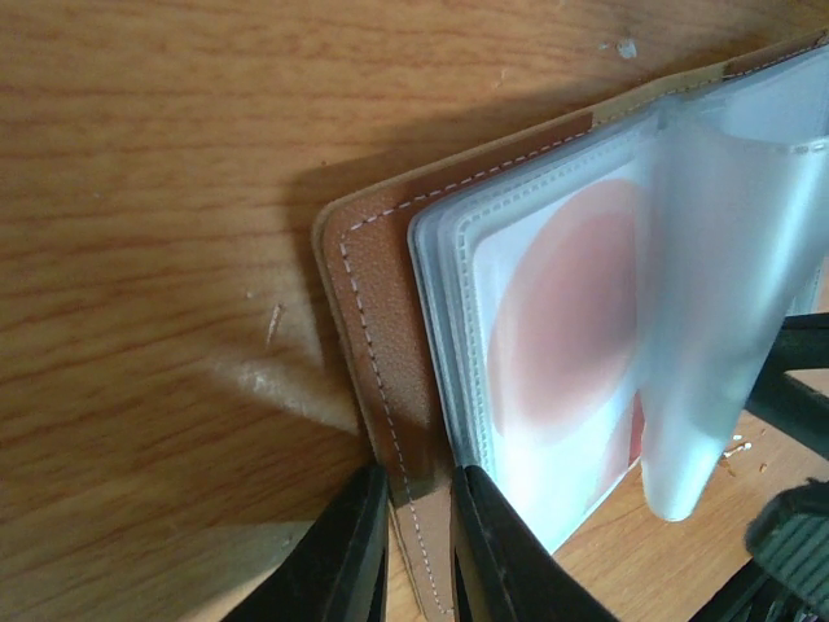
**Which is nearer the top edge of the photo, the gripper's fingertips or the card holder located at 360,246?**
The card holder located at 360,246

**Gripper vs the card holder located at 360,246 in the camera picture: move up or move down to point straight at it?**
Up

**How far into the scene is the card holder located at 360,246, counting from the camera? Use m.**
0.072 metres

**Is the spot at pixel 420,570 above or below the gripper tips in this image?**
Below

